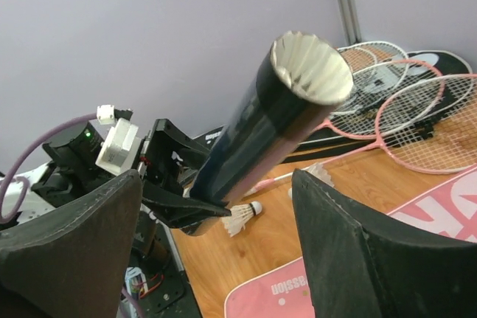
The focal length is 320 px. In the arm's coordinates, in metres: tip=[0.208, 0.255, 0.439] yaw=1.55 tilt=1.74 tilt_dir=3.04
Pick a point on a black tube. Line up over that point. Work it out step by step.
Black tube: at (299, 88)
Spot straight below the gripper: below the picture
Error right in the picture ≈ 0.055 m
Error up in the picture ≈ 0.083 m
Picture right, in the arm's axes = (cos(yaw), sin(yaw)) = (cos(1.55), sin(1.55)) = (0.021, 1.000)
Picture up, in the arm's axes = (-sin(yaw), cos(yaw)) = (-1.000, 0.021)
Move = error right · picture right + error up · picture up = 0.055 · (0.021, 1.000) + 0.083 · (-1.000, 0.021) = (-0.082, 0.057) m
Goal = tip + move = (0.208, 0.255) + (-0.082, 0.057) = (0.126, 0.312) m
Length of the move = √((-0.082)² + 0.057²) = 0.100 m
Lined up already (within 0.02 m)? 0.100 ≥ 0.02, so no
